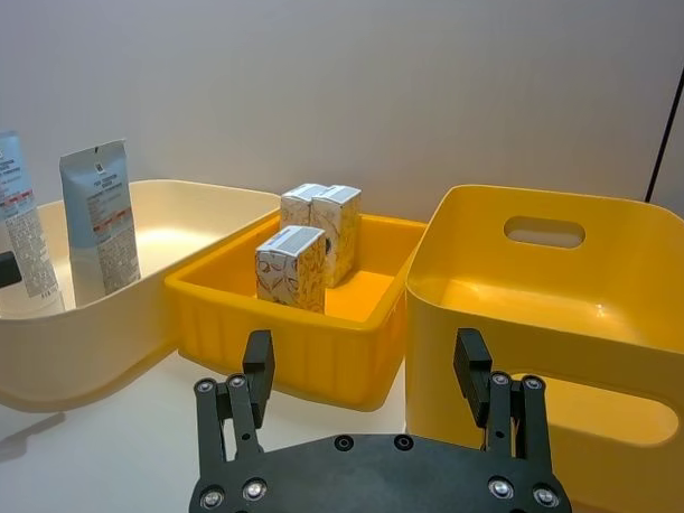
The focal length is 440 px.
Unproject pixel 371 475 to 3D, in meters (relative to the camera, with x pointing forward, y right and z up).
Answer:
(0.111, 0.007, -0.055)

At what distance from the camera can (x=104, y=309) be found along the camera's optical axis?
30.9 centimetres

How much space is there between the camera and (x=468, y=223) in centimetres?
47.5

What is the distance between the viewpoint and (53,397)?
310 mm

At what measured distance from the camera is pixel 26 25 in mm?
606

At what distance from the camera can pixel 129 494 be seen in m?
0.261

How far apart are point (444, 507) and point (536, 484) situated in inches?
0.95

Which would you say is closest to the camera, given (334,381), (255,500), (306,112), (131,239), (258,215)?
(255,500)

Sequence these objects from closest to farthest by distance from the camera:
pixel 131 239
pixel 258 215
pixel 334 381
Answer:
pixel 334 381, pixel 131 239, pixel 258 215

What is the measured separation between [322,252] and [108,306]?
0.558 ft

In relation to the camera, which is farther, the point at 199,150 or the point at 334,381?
the point at 199,150

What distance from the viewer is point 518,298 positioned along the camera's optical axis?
0.481 m

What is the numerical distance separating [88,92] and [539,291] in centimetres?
65.1

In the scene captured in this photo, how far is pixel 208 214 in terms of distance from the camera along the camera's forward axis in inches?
23.84

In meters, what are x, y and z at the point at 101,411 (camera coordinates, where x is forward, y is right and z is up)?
(0.314, -0.174, -0.112)

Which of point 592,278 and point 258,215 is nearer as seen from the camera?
point 592,278

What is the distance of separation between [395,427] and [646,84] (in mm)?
376

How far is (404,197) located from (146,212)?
0.363 metres

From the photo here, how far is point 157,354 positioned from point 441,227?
0.926ft

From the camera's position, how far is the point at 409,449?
117 millimetres

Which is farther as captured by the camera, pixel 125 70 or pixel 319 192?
pixel 125 70

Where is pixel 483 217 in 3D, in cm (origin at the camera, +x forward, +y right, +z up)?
(47.1, 15.1, 4.1)

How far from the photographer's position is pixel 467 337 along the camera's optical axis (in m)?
0.165
